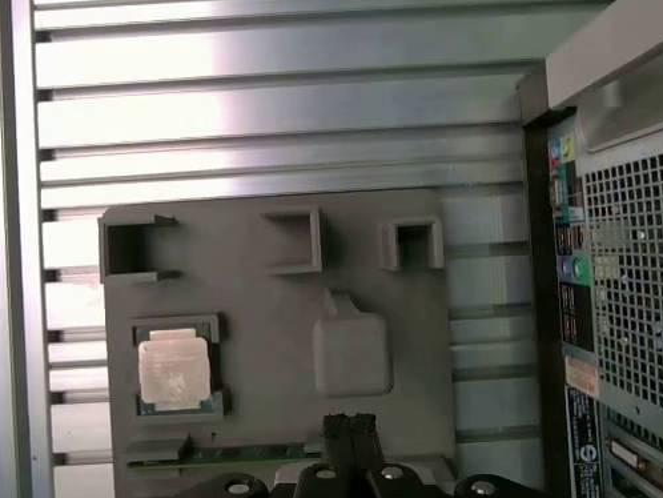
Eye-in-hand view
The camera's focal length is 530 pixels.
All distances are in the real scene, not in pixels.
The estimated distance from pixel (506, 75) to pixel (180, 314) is 26.2 cm.
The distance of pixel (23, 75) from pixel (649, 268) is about 38.1 cm.
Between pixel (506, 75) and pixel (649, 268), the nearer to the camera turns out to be pixel (649, 268).
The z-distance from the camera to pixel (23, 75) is 33.8 cm.
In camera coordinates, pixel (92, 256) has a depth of 34.1 cm.
